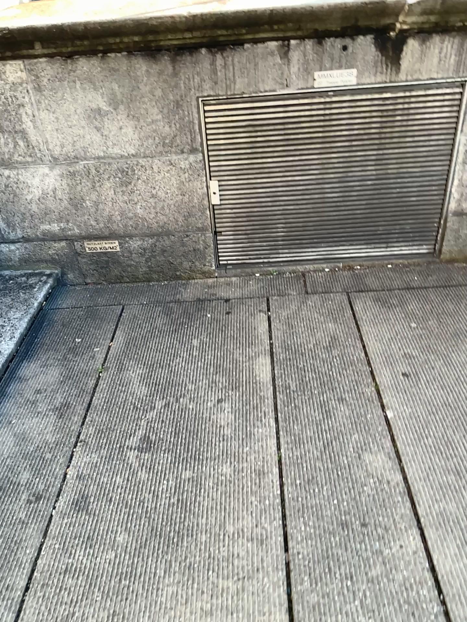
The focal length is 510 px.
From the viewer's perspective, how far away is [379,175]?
8.05 feet

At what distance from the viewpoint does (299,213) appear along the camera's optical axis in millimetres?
2586

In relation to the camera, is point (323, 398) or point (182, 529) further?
point (323, 398)

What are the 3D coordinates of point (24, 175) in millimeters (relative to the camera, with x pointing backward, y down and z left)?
(-2516, -633, 1018)

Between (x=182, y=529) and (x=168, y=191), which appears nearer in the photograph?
(x=182, y=529)

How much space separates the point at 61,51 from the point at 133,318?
4.02 feet

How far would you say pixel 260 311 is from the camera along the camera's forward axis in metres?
2.55

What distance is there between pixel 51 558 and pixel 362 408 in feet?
3.85

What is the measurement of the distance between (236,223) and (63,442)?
134cm

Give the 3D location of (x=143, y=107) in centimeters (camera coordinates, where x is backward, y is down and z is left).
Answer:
(-230, -88, 40)

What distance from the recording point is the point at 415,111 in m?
2.28

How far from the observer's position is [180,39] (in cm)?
209

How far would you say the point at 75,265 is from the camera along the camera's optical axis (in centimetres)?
279

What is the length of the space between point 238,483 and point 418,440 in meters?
0.65

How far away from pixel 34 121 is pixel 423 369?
2.03 meters

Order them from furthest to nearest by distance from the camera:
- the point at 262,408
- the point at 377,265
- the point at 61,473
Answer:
the point at 377,265
the point at 262,408
the point at 61,473

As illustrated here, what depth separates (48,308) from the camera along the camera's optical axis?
2.64 metres

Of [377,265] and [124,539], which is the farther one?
[377,265]

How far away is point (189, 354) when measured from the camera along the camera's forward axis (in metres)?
2.30

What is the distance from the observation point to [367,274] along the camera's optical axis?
8.85 feet

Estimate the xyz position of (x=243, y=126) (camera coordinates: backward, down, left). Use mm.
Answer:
(-2342, -811, -49)

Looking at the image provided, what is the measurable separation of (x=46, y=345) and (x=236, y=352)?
0.90 meters

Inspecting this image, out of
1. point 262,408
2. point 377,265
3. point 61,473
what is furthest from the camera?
point 377,265
